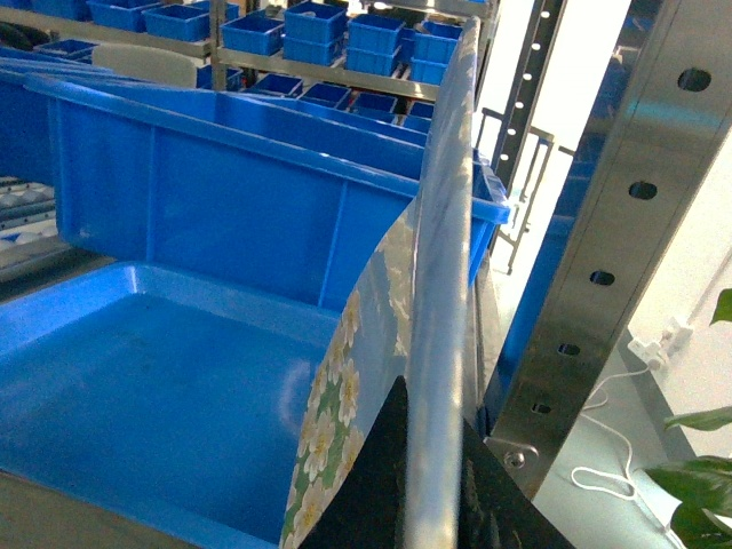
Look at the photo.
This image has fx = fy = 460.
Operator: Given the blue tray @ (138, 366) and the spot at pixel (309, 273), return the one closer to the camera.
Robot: the blue tray @ (138, 366)
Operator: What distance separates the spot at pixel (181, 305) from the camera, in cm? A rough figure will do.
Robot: 46 cm
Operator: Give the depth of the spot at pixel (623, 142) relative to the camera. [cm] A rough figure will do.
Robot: 22 cm
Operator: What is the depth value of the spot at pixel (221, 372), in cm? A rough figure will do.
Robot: 39 cm
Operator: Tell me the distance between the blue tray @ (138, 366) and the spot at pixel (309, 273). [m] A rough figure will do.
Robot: 0.17 m
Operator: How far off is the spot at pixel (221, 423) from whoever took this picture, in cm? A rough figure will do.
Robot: 34 cm
